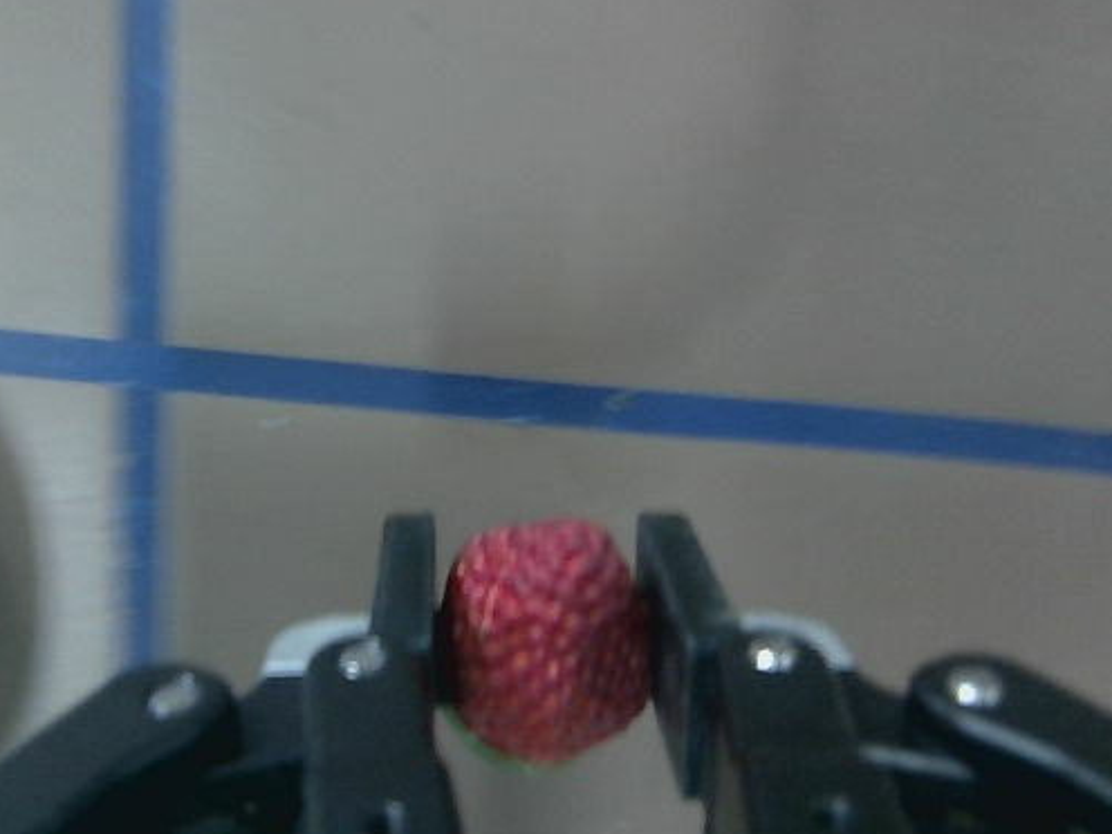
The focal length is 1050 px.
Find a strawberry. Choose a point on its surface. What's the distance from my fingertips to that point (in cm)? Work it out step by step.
Where the fingertips would meet: pixel (540, 580), depth ≈ 15.9 cm
Strawberry: pixel (543, 610), depth ≈ 13.0 cm
Forward = object depth - fingertip depth = 13.0 - 15.9 = -2.9 cm
Right of the fingertips ≈ -0.2 cm
Down from the fingertips ≈ -0.3 cm
Straight-line distance = √(forward² + right² + down²) = √((-2.9)² + (-0.2)² + (-0.3)²) = 2.9 cm
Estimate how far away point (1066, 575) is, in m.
0.22
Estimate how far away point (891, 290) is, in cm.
20.9
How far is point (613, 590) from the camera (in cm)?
13.4
